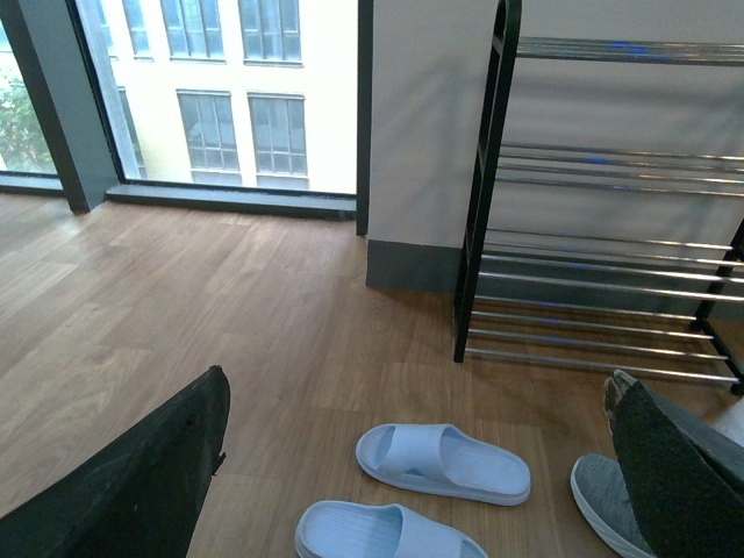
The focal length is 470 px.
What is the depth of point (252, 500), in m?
0.589
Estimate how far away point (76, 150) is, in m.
1.251
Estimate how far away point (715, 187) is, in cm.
76.5
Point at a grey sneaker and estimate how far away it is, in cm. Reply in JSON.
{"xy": [595, 500], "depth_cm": 56.7}
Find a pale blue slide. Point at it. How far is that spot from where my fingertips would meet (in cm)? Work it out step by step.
Where the fingertips would meet: pixel (412, 382), depth ≈ 10.2 cm
Pale blue slide: pixel (422, 458), depth ≈ 57.9 cm
Ahead = object depth - fingertip depth = 57.9 - 10.2 = 47.7 cm
Right of the fingertips ≈ 5.5 cm
Down from the fingertips ≈ 19.6 cm
Straight-line distance = sqrt(ahead^2 + right^2 + down^2) = sqrt(47.7^2 + 5.5^2 + 19.6^2) = 51.9 cm
